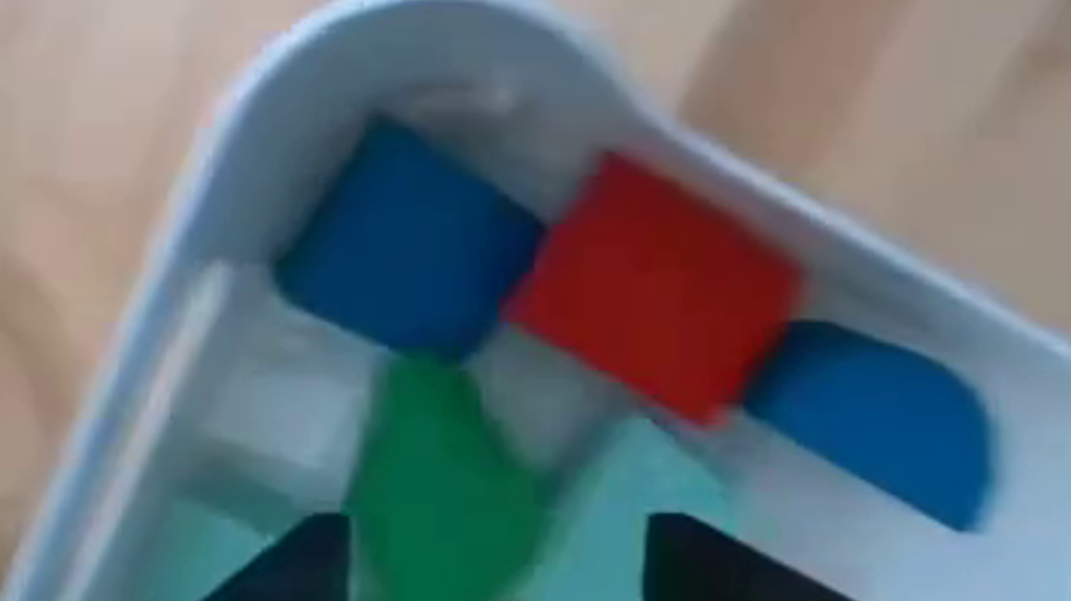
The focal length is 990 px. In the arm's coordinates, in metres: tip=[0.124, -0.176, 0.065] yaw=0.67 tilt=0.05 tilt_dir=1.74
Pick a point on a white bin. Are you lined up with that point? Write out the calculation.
White bin: pixel (177, 383)
Spot straight below the gripper: (451, 409)
Offset right in the picture ~ -0.038 m
Offset up in the picture ~ 0.013 m
Picture right, in the arm's axes = (cos(yaw), sin(yaw)) = (cos(0.67), sin(0.67)) = (0.784, 0.621)
Picture up, in the arm's axes = (-sin(yaw), cos(yaw)) = (-0.621, 0.784)
Move = offset right * picture right + offset up * picture up = -0.038 * (0.784, 0.621) + 0.013 * (-0.621, 0.784) = (-0.038, -0.013) m
Target = tip + move = (0.124, -0.176) + (-0.038, -0.013) = (0.086, -0.189) m
Distance to move = sqrt((-0.038)**2 + (-0.013)**2) = 0.040 m
Lined up (within 0.02 m)? 0.040 >= 0.02, so no
